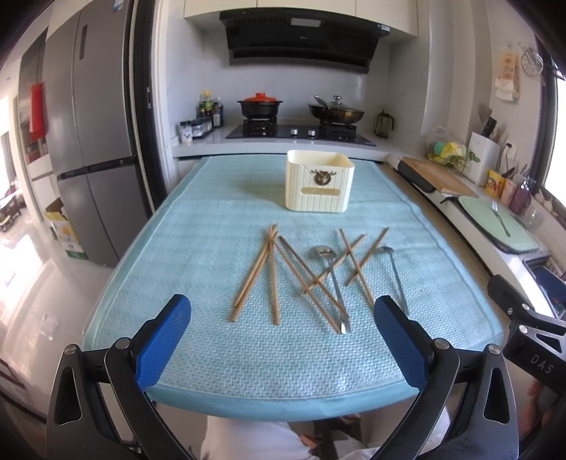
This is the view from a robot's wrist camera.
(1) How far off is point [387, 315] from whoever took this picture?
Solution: 9.3 cm
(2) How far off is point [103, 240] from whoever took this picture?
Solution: 114.2 cm
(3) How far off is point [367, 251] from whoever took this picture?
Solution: 43.7 cm
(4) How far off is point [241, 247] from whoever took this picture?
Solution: 43.6 cm
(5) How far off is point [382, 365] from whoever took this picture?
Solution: 23.9 cm
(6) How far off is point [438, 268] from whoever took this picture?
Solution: 39.1 cm
